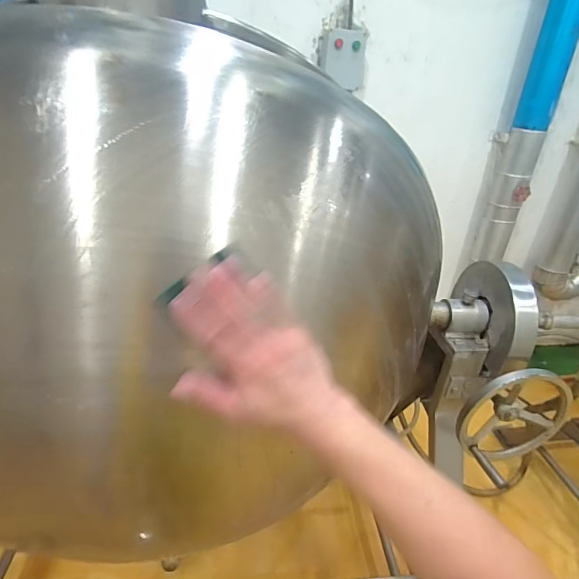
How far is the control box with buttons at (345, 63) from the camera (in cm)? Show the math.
Edges: (347, 28), (347, 90)
True size ≈ 23.2 cm
Apparent size = 90 - 28 = 62 px
Focal length ≈ 390 px
Depth = focal length * true size / apparent size = 390 * 23.2 / 62 = 145.9 cm
